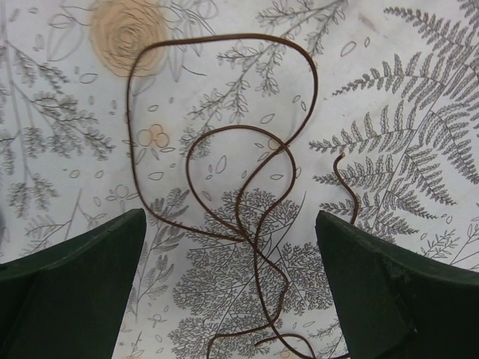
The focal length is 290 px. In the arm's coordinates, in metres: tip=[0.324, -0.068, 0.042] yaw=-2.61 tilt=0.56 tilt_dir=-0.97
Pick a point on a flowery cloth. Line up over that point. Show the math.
Flowery cloth: pixel (398, 61)
Going straight down, the gripper lands at: (233, 198)
Error right in the image ≈ 0.083 m
Error up in the image ≈ 0.076 m
Image right, in the arm's axes = (cos(yaw), sin(yaw)) = (cos(-2.61), sin(-2.61)) = (-0.862, -0.507)
Image up, in the arm's axes = (-sin(yaw), cos(yaw)) = (0.507, -0.862)
Move = error right · image right + error up · image up = 0.083 · (-0.862, -0.507) + 0.076 · (0.507, -0.862) = (-0.033, -0.108) m
Goal = tip + move = (0.324, -0.068) + (-0.033, -0.108) = (0.291, -0.176) m
Length of the move = √((-0.033)² + (-0.108)²) = 0.113 m
Lined up already (within 0.02 m)? 0.113 ≥ 0.02, so no
